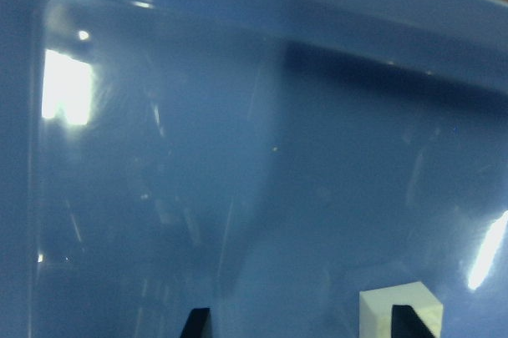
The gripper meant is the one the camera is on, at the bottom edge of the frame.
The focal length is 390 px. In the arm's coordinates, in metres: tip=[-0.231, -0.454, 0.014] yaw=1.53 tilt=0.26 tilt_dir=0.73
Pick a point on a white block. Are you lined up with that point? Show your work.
White block: at (376, 301)
Going straight down, the gripper lands at: (288, 294)
Error right in the picture ≈ 0.040 m
Error up in the picture ≈ -0.004 m
Picture right, in the arm's axes = (cos(yaw), sin(yaw)) = (cos(1.53), sin(1.53)) = (0.041, 0.999)
Picture up, in the arm's axes = (-sin(yaw), cos(yaw)) = (-0.999, 0.041)
Move = error right × picture right + error up × picture up = 0.040 × (0.041, 0.999) + (-0.004) × (-0.999, 0.041) = (0.006, 0.040) m
Goal = tip + move = (-0.231, -0.454) + (0.006, 0.040) = (-0.225, -0.414) m
Distance to move = √(0.006² + 0.040²) = 0.040 m
Lined up (within 0.02 m)? 0.040 ≥ 0.02, so no
